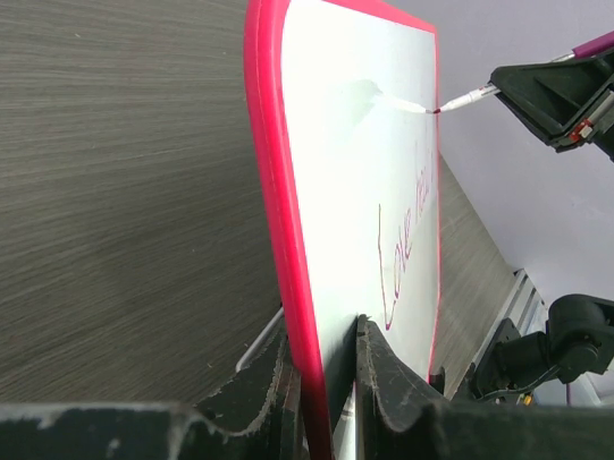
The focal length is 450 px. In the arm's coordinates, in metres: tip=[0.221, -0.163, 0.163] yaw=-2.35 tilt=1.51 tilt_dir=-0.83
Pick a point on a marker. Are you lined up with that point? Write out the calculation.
Marker: at (605, 42)
Spot straight below the gripper: (326, 328)
Gap right in the image ≈ 0.216 m
Gap up in the image ≈ 0.308 m
Image right, in the arm's axes = (cos(yaw), sin(yaw)) = (cos(-2.35), sin(-2.35)) = (-0.703, -0.711)
Image up, in the arm's axes = (-sin(yaw), cos(yaw)) = (0.711, -0.703)
Move = gap right * image right + gap up * image up = 0.216 * (-0.703, -0.711) + 0.308 * (0.711, -0.703) = (0.067, -0.370) m
New position = tip + move = (0.221, -0.163) + (0.067, -0.370) = (0.288, -0.533) m
Distance to move = sqrt(0.067^2 + (-0.370)^2) = 0.376 m
Lined up (within 0.02 m)? 0.376 >= 0.02, so no
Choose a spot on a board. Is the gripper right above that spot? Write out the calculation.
Board: at (348, 159)
Spot straight below the gripper: (326, 328)
Gap right in the image ≈ -0.023 m (as if seen from straight overhead; perspective puts the point's pixel right of the landing spot)
Gap up in the image ≈ 0.035 m
Image right, in the arm's axes = (cos(yaw), sin(yaw)) = (cos(-2.35), sin(-2.35)) = (-0.703, -0.711)
Image up, in the arm's axes = (-sin(yaw), cos(yaw)) = (0.711, -0.703)
Move = gap right * image right + gap up * image up = -0.023 * (-0.703, -0.711) + 0.035 * (0.711, -0.703) = (0.041, -0.008) m
New position = tip + move = (0.221, -0.163) + (0.041, -0.008) = (0.262, -0.171) m
Distance to move = sqrt(0.041^2 + (-0.008)^2) = 0.042 m
Lined up (within 0.02 m)? 0.042 >= 0.02, so no
